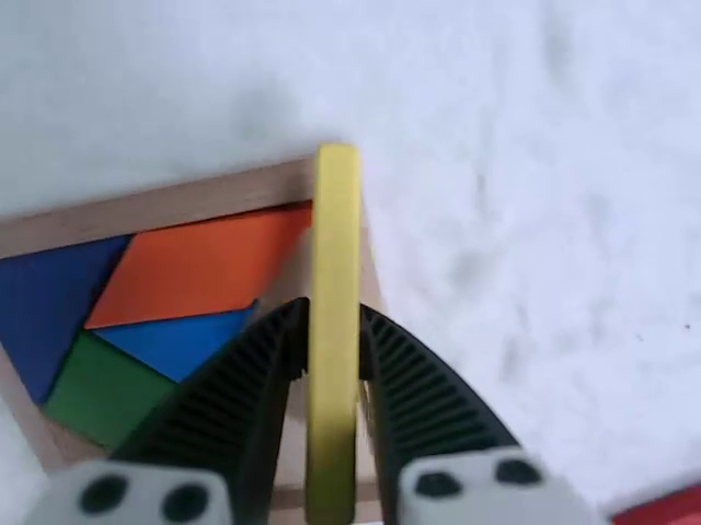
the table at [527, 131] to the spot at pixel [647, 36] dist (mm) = 34
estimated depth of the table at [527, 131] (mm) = 129
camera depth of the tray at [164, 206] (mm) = 142
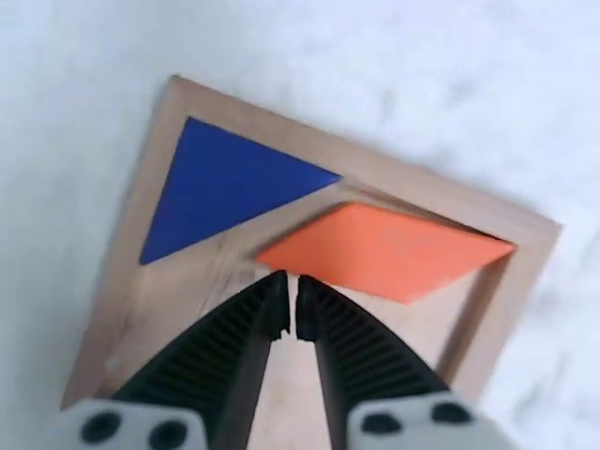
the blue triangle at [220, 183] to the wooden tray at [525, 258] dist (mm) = 103
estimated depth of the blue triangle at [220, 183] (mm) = 141
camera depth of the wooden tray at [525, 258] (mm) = 140
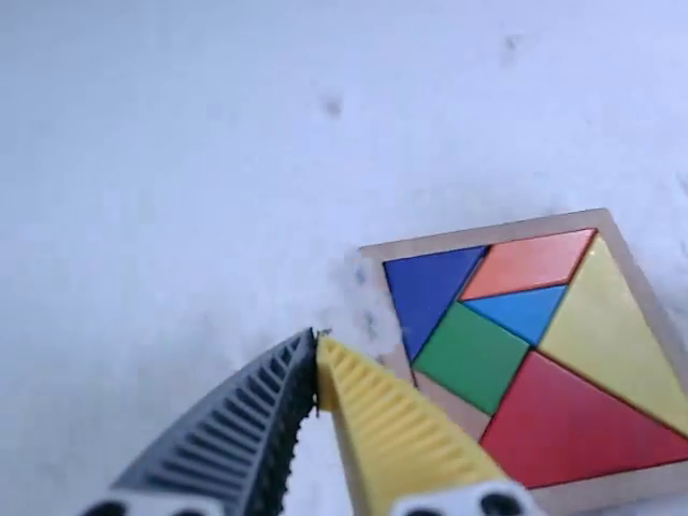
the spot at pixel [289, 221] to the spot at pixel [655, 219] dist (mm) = 165
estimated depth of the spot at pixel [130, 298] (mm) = 210
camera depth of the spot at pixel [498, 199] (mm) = 227
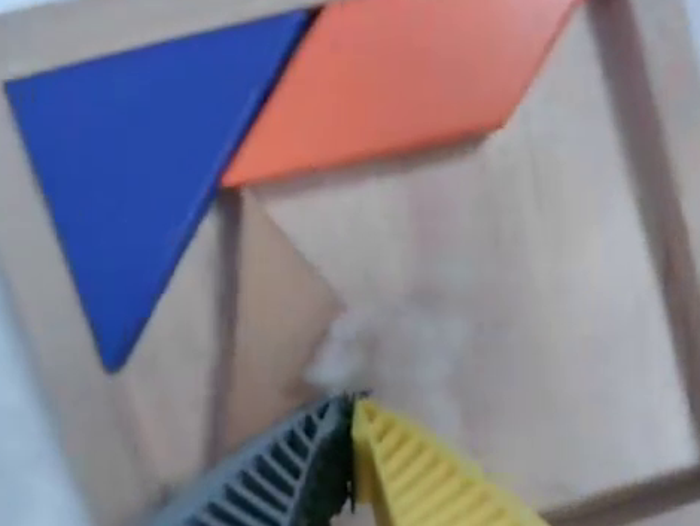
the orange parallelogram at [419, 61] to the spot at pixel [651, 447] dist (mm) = 82
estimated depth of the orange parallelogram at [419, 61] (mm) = 107
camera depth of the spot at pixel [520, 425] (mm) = 122
